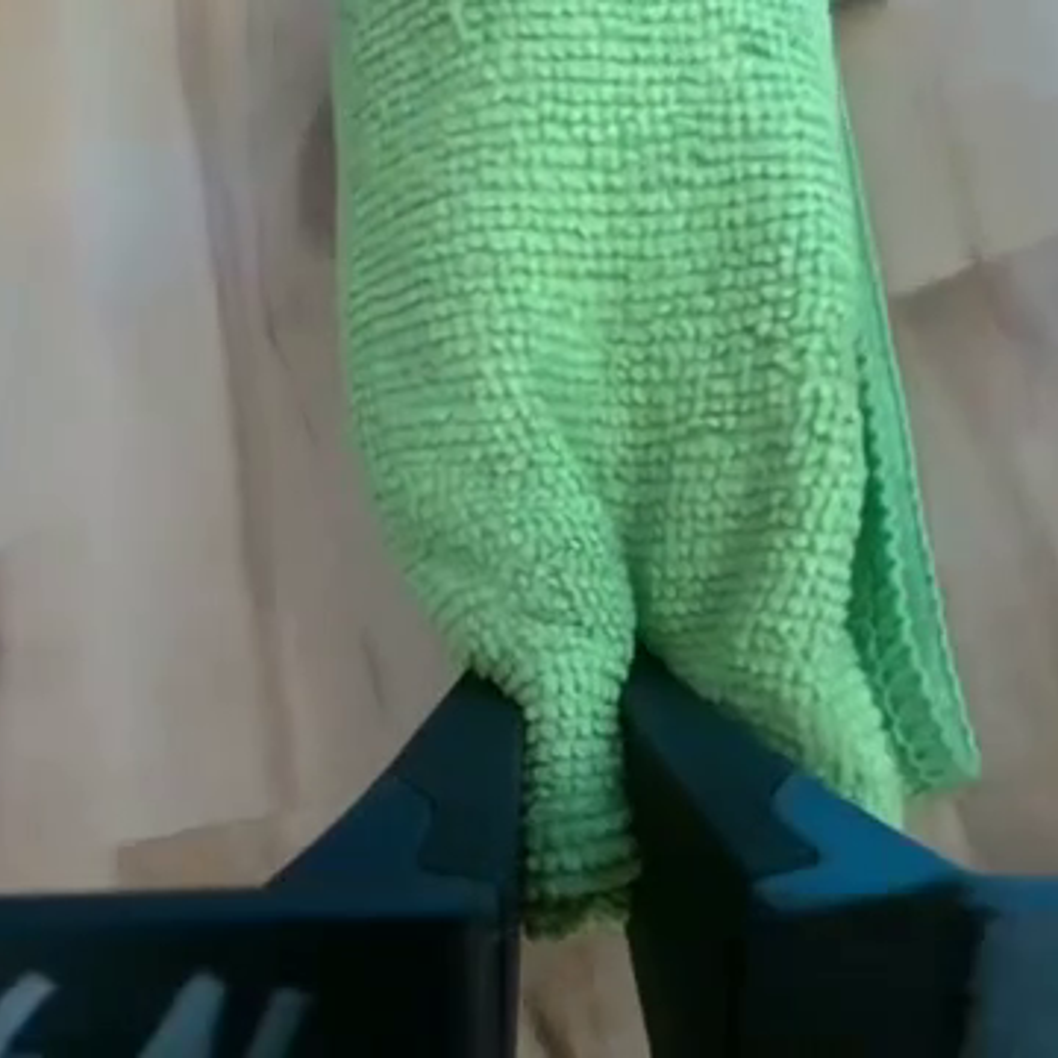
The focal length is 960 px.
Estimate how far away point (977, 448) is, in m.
0.088
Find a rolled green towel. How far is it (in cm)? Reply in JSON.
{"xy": [612, 383], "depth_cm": 9.6}
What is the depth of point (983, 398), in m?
0.088
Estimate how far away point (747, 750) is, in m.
0.080
